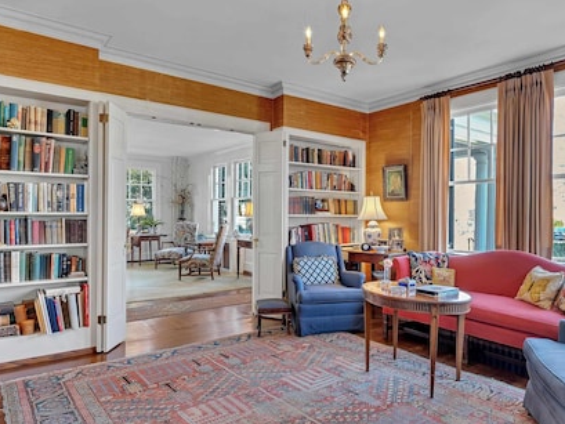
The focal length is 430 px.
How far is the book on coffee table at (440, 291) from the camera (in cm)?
319.5
